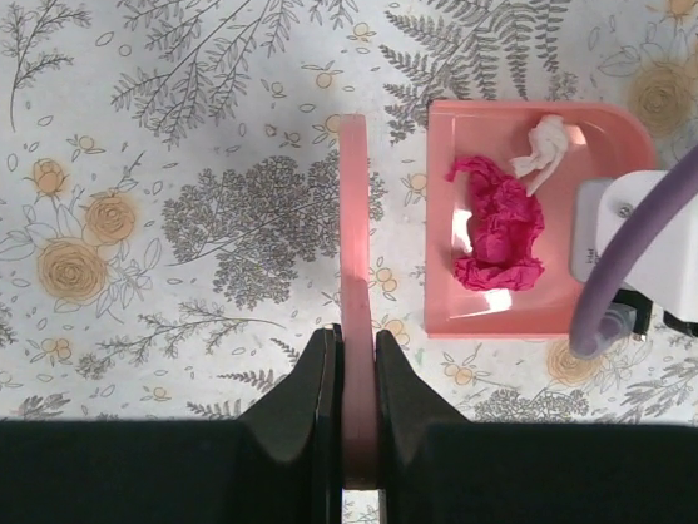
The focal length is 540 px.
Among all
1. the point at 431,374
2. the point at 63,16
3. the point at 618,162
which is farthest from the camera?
the point at 431,374

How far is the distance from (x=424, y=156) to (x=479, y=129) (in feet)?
0.118

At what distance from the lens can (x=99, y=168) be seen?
1.015ft

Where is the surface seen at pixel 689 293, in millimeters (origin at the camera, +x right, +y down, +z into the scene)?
(122, 11, 187)

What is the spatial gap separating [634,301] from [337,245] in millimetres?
181

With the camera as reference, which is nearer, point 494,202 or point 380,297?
point 494,202

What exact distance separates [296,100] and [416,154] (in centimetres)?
7.6

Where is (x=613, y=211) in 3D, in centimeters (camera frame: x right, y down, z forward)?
(9.8, -1.9, 19.6)

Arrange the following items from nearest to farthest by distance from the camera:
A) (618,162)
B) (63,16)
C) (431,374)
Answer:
(63,16) < (618,162) < (431,374)

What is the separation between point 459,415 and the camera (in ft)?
0.285

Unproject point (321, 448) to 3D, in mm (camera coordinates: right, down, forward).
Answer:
(-3, 23, 66)

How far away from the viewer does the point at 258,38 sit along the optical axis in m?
0.295

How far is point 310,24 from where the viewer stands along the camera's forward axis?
0.295 metres

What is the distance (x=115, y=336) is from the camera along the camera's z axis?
0.337 m

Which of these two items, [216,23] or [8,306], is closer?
[216,23]

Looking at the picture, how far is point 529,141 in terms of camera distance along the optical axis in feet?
1.047

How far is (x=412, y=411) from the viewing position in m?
0.085

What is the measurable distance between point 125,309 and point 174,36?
0.528 feet

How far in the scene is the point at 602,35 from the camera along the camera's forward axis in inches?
12.01

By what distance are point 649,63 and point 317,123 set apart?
0.653ft

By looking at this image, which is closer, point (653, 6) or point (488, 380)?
point (653, 6)

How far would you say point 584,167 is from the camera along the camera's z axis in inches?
12.79

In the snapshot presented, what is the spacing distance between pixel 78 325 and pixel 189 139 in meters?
0.135
